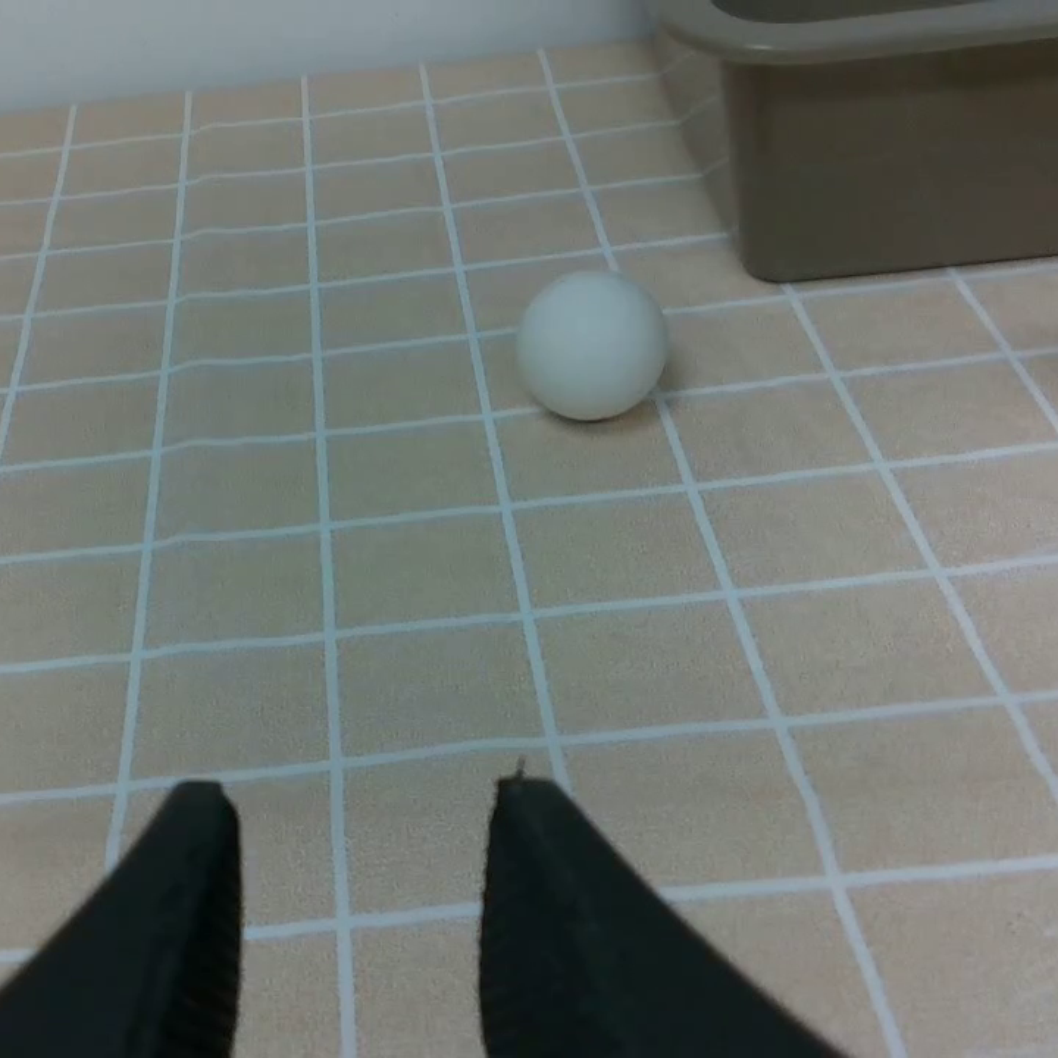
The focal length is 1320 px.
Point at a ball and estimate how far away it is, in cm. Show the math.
Pixel: (594, 332)
Edges: (516, 346), (667, 346)
Apparent span = 667 - 516 = 151 px
True span ≈ 4.0 cm
Depth = focal length × true span / apparent span = 1320 × 4.0 / 151 = 35.0 cm
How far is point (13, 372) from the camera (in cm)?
41.8
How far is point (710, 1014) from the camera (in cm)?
7.9
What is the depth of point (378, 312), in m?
0.42
